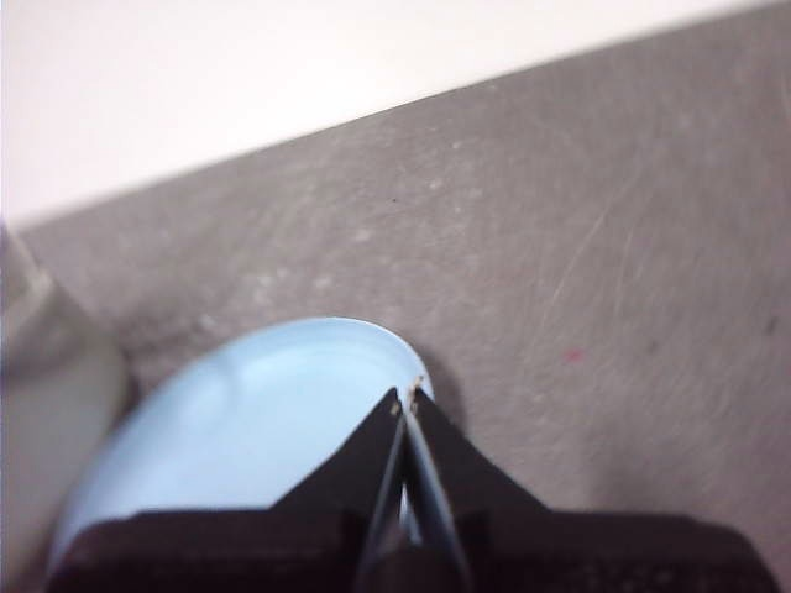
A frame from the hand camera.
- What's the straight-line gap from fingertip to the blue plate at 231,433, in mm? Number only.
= 229
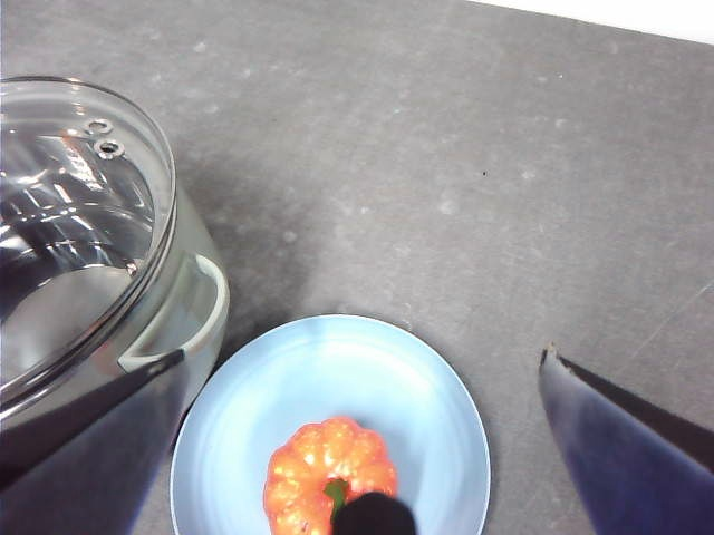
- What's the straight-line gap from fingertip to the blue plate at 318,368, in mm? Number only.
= 246
